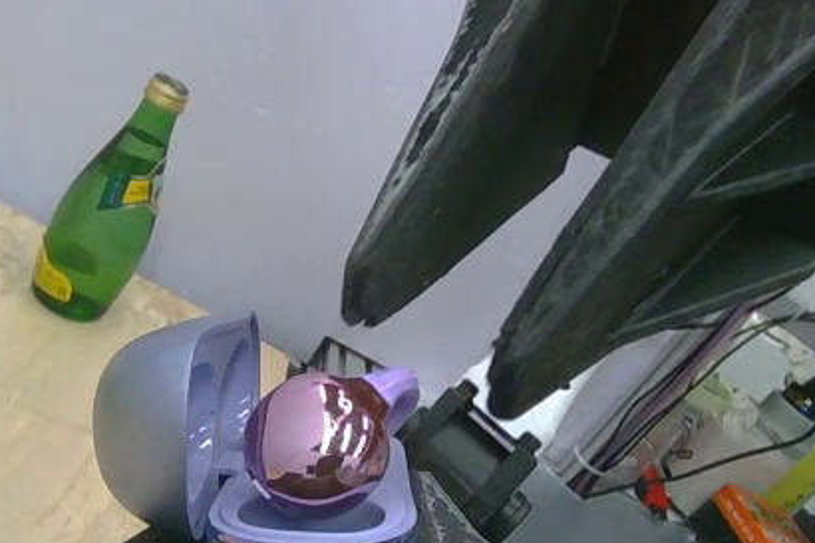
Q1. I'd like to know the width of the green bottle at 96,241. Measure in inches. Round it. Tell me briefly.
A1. A gripper closing on the green bottle at 96,241 needs an opening of about 2in.

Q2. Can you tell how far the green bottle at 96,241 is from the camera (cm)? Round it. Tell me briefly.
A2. The green bottle at 96,241 lies at roughly 54cm from the camera.

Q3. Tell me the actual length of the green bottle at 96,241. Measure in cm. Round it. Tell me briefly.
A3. The estimate for the length of the green bottle at 96,241 is 19cm.

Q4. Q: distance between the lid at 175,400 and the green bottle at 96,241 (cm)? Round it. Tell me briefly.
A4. The distance from the lid at 175,400 to the green bottle at 96,241 is 48cm.

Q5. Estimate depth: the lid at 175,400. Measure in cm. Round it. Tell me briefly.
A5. The camera sees the lid at 175,400 at a depth of 9cm.

